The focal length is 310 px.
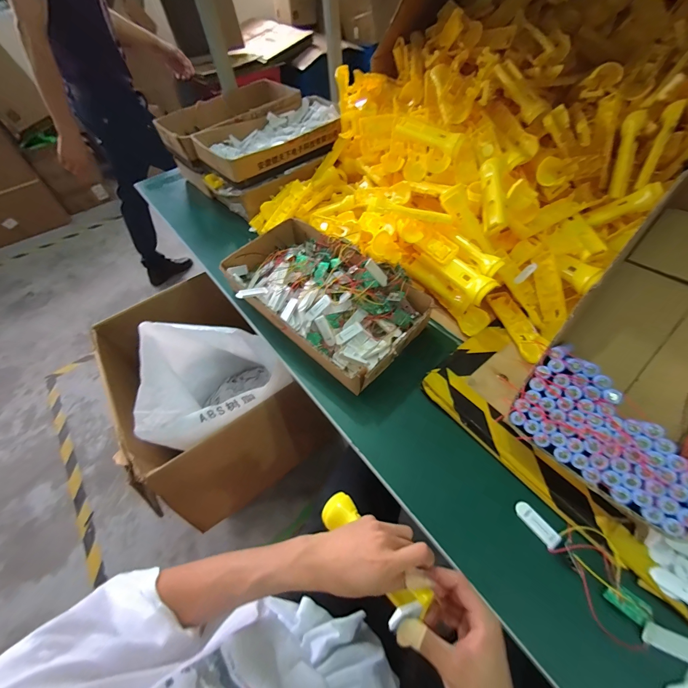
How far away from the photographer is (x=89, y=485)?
1237mm

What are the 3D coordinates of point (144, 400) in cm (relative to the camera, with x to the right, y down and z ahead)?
(-48.6, 13.7, 76.2)

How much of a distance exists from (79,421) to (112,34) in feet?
5.00

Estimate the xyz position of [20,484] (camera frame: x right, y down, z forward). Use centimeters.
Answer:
(-129.0, 56.0, 124.9)

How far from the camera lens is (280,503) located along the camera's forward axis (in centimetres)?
118.0

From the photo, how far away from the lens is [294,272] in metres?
0.66

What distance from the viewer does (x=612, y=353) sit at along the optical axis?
0.46m

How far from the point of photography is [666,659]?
336 mm

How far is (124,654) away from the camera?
0.27 meters

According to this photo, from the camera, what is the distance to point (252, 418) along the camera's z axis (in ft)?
2.59

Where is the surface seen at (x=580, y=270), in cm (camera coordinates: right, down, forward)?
(40.7, -12.7, 54.0)

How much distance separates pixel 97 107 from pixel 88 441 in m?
1.40

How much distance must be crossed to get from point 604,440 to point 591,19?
930 millimetres

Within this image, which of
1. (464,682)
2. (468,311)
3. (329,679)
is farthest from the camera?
(468,311)

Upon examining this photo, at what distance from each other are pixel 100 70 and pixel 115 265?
40.18 inches

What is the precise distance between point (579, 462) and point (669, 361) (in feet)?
0.66

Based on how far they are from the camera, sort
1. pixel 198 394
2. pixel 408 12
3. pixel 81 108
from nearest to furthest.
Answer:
pixel 408 12 → pixel 198 394 → pixel 81 108

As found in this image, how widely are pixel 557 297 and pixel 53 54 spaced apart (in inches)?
65.97

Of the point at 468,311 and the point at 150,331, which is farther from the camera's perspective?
the point at 150,331

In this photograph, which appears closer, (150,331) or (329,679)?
(329,679)

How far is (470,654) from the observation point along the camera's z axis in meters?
0.29

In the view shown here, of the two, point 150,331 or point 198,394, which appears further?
point 198,394

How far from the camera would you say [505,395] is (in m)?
0.51
